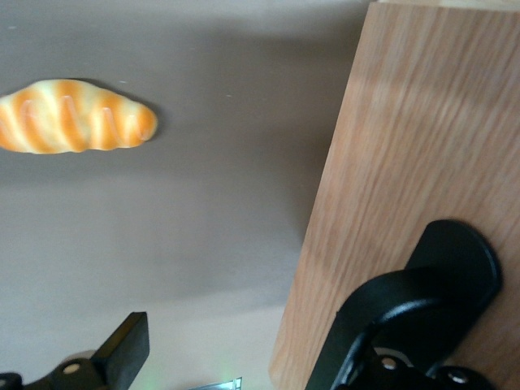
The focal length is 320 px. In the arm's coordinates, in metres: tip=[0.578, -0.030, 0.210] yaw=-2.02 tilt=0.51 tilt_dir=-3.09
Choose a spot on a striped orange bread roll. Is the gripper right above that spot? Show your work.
Striped orange bread roll: at (54, 115)
Where the gripper would land: (197, 138)
Gap right in the image ≈ -0.111 m
Gap up in the image ≈ 0.049 m
Image right, in the arm's axes = (cos(yaw), sin(yaw)) = (cos(-2.02), sin(-2.02)) = (-0.434, -0.901)
Image up, in the arm's axes = (-sin(yaw), cos(yaw)) = (0.901, -0.434)
Move = gap right · image right + gap up · image up = -0.111 · (-0.434, -0.901) + 0.049 · (0.901, -0.434) = (0.092, 0.079) m
Target = tip + move = (0.578, -0.030) + (0.092, 0.079) = (0.670, 0.049) m
Length of the move = √(0.092² + 0.079²) = 0.121 m
Lined up (within 0.02 m)? 0.121 ≥ 0.02, so no
